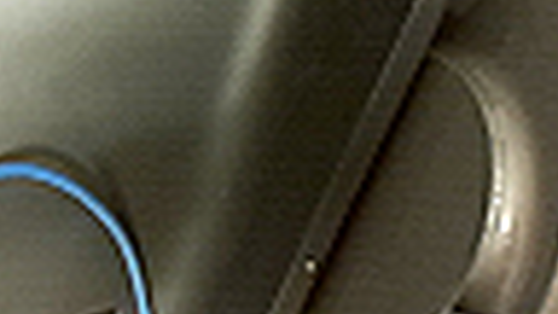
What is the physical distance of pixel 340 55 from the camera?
174 millimetres

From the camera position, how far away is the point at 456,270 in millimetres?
141

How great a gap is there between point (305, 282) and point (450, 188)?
0.181 feet

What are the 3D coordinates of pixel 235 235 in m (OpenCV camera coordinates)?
(-0.016, 0.028, 0.190)

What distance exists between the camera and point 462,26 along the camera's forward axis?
0.173m

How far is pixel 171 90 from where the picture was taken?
18.1cm

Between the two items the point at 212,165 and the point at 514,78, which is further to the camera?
the point at 212,165

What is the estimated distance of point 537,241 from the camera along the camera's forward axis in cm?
13.3

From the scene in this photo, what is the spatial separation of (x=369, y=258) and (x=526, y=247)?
4.4 cm

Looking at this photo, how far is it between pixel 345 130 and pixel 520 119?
47mm

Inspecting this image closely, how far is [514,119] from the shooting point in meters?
0.146

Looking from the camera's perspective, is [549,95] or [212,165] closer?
[549,95]

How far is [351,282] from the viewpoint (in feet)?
0.554

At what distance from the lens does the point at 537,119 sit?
142 millimetres

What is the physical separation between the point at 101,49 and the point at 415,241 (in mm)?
114

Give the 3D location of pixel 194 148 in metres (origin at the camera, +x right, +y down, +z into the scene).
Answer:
(-0.031, -0.003, 0.190)

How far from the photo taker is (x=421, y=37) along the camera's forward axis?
162mm

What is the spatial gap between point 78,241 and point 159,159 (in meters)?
0.041

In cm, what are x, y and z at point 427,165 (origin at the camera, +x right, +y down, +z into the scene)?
(4.1, 0.2, 15.8)
